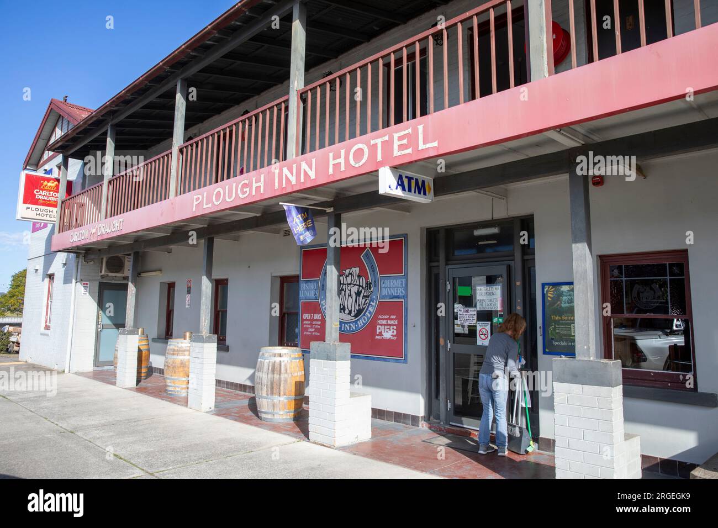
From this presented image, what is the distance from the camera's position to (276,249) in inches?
390

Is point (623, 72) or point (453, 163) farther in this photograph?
point (453, 163)

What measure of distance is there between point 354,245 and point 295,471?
13.3 feet

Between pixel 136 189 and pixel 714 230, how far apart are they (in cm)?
957

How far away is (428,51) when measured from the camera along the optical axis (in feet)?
16.9

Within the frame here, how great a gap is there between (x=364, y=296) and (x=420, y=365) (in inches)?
59.9

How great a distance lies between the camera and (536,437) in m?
6.04

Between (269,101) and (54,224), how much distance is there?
9.04m

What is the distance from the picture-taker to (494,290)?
6723mm

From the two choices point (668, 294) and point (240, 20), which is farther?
point (240, 20)

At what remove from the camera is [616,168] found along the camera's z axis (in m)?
4.57

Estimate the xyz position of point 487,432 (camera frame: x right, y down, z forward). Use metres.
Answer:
(1.48, 1.94, 5.79)

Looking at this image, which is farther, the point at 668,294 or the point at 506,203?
the point at 506,203

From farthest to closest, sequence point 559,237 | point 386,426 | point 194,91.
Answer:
point 194,91
point 386,426
point 559,237

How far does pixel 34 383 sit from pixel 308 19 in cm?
1007

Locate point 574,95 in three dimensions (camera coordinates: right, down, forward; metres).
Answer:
(1.58, -1.24, 3.68)

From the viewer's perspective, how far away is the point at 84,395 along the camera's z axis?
31.9 ft

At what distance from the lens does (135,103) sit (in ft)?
33.3

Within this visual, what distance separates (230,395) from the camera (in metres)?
9.89

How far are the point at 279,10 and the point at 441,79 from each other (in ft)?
8.18

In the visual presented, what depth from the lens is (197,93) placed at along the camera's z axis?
10242 millimetres

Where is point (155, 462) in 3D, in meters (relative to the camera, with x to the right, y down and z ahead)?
(-2.22, 2.16, 5.46)
